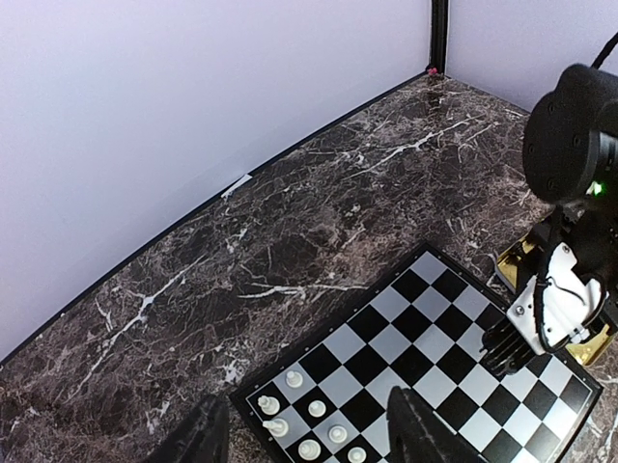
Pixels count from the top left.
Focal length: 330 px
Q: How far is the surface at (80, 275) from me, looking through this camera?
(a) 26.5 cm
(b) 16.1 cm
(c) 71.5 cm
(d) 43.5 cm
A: (d)
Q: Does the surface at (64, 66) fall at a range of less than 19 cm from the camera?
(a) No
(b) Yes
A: (a)
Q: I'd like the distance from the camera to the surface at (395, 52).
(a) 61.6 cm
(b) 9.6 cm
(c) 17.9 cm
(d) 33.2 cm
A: (a)
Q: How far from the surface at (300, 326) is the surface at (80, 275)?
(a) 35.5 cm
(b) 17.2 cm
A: (a)
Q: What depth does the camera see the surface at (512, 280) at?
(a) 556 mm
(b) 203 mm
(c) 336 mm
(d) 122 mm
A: (c)
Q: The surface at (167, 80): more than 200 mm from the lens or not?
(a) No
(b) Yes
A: (b)
